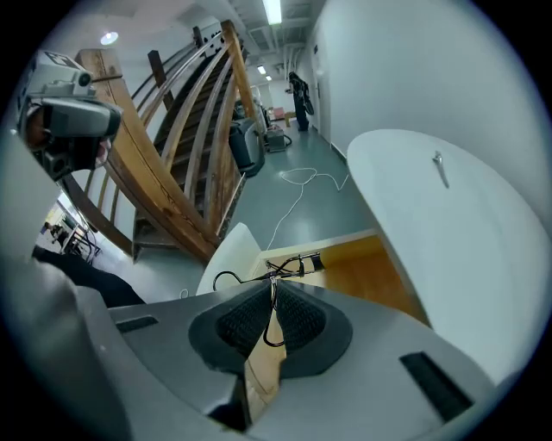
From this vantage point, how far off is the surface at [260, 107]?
85.1 inches.

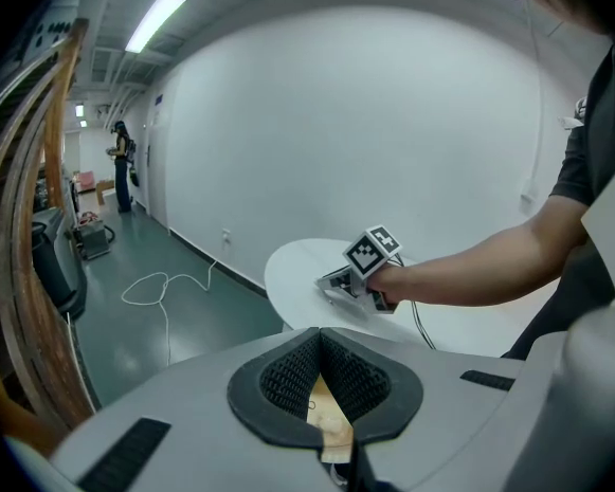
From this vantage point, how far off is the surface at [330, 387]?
3.4 inches.

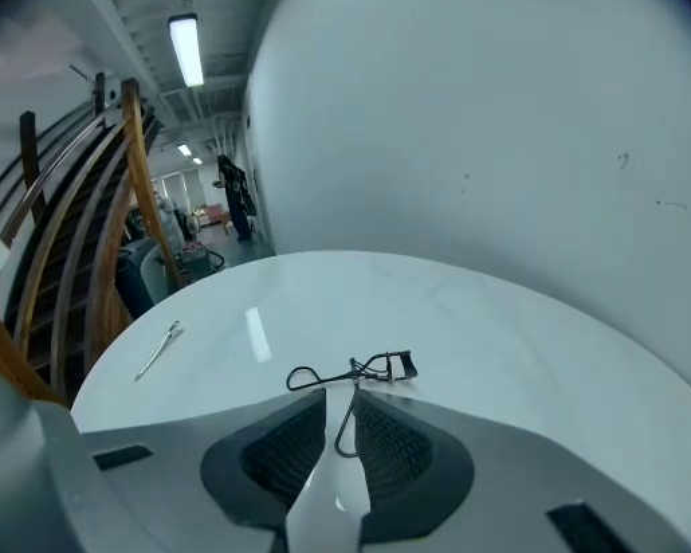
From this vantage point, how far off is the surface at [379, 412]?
3.2 inches.

